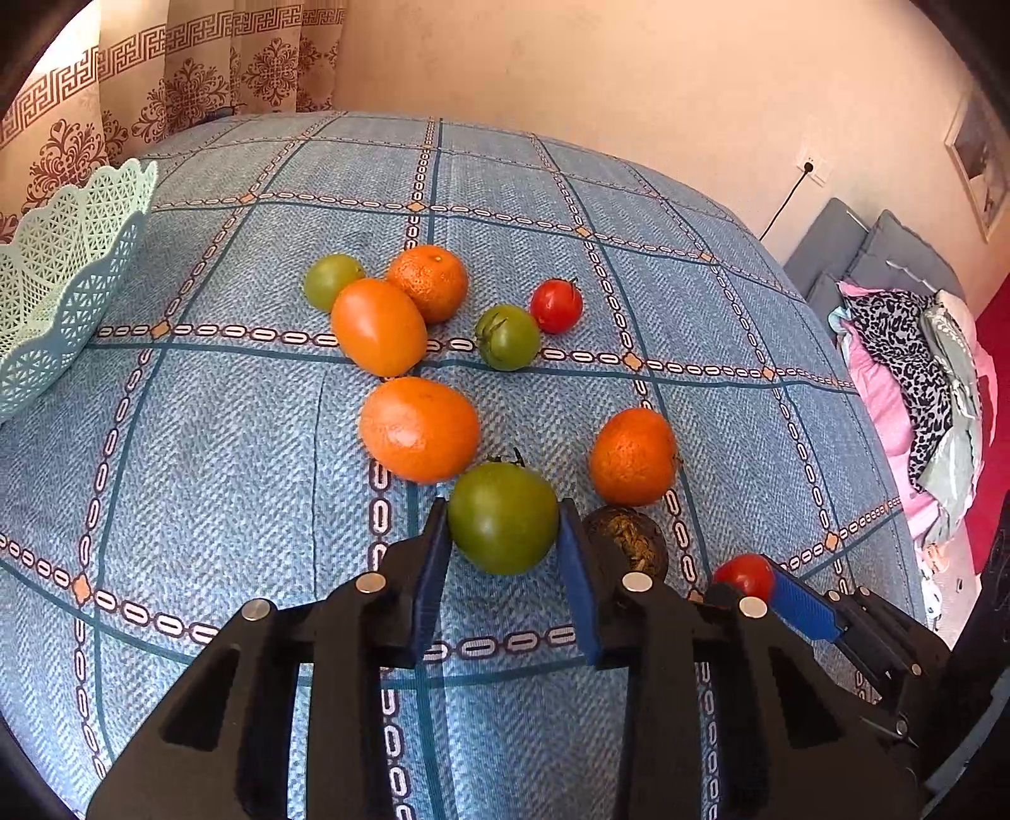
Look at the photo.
- In this picture, how far from the camera is the red tomato @ (555,306)? Answer in cm. Number only.
= 18.6
- Width of the red tomato @ (555,306) please. Answer in cm. Number only.
= 2.7
- Could you tell me whether the smooth orange fruit @ (418,428) would fit into a gap 2.6 centimetres wide? (Y/N)
= N
- The smooth orange fruit @ (418,428) is how far from the camera? Answer in cm. Number only.
= 12.2
